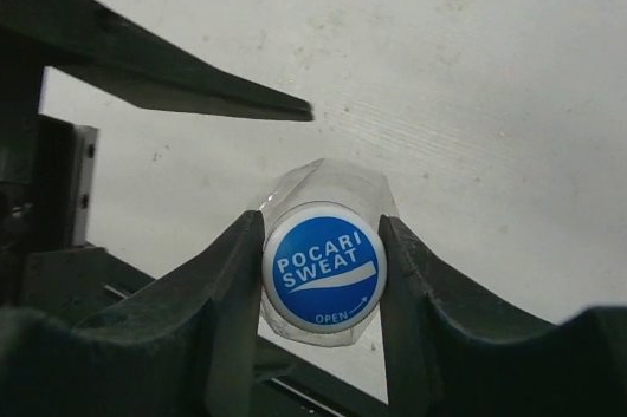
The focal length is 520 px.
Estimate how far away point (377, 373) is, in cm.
44.4
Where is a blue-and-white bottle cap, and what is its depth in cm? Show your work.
Location: (324, 253)
Endpoints: (324, 202), (324, 332)
Apparent span = 332 - 202 = 130 px
Actual span ≈ 2.9 cm
Distance = focal length * actual span / apparent span = 520 * 2.9 / 130 = 11.6 cm
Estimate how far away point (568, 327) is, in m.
0.038
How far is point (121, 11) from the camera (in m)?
0.551
